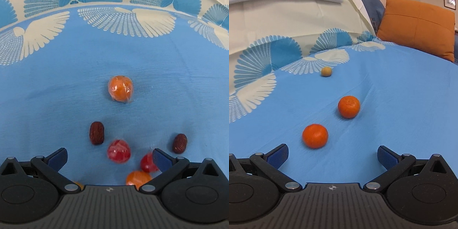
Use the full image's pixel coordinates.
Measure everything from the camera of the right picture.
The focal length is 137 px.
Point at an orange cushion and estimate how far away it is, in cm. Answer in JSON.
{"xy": [416, 26], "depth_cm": 56.8}
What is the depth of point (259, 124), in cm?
21.8
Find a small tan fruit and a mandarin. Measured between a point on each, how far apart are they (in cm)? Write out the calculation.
Small tan fruit: at (326, 71), depth ≈ 33.1 cm
Mandarin: at (315, 136), depth ≈ 17.0 cm
Difference in the image plane ≈ 13.3 cm
Depth difference = 33.1 − 17.0 = 16.1 cm
Straight-line distance = √(difference in the image plane² + depth difference²) = √(13.3² + 16.1²) = 20.9 cm
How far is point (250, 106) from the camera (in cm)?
26.4
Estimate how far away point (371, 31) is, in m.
0.710
